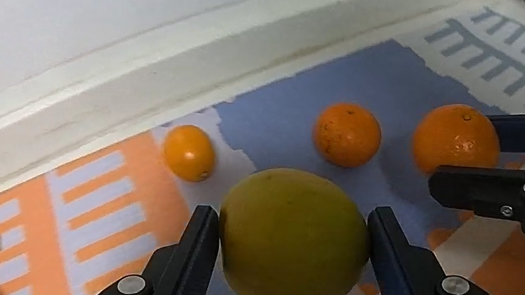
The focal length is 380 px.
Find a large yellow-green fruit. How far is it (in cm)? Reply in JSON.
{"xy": [295, 237], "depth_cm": 10.0}
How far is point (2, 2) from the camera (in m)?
0.19
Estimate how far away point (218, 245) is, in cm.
11.2
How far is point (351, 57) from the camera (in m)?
0.33
